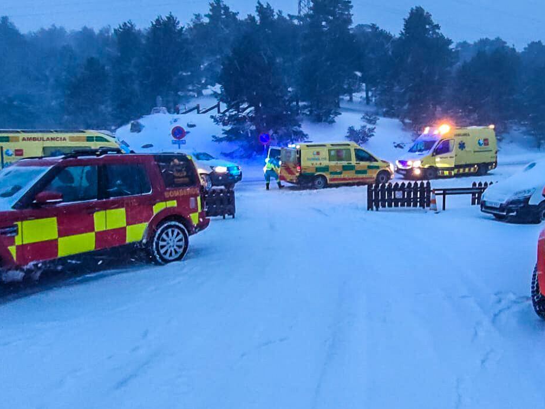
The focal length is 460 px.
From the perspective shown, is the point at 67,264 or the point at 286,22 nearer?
the point at 67,264

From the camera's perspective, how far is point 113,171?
6.51 meters

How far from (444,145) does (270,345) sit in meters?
19.0

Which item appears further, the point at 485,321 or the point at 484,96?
the point at 484,96

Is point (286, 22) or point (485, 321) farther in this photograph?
point (286, 22)

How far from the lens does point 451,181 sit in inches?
767

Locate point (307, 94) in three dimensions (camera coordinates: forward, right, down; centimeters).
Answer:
(3802, 304, -924)

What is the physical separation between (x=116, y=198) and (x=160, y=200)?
0.69 m

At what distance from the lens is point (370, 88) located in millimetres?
53084

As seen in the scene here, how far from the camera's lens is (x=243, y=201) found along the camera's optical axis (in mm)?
15269

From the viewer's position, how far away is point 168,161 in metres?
7.36

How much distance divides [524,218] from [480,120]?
3439cm

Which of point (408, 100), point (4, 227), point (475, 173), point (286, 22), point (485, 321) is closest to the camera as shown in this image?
point (485, 321)

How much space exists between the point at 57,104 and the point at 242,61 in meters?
33.1

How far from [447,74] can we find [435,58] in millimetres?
2010

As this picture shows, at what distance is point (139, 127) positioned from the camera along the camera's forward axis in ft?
130

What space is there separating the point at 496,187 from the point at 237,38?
147 feet

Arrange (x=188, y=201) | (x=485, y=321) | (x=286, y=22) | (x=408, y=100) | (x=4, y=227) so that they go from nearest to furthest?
1. (x=485, y=321)
2. (x=4, y=227)
3. (x=188, y=201)
4. (x=408, y=100)
5. (x=286, y=22)

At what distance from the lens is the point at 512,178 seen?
10.4 m

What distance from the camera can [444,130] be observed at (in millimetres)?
22113

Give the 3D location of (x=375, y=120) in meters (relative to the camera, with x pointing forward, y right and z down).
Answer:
(39.39, 9.18, -7.46)

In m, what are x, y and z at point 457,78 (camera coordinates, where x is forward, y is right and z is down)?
(40.93, 17.45, -11.86)

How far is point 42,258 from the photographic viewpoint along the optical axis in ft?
18.9
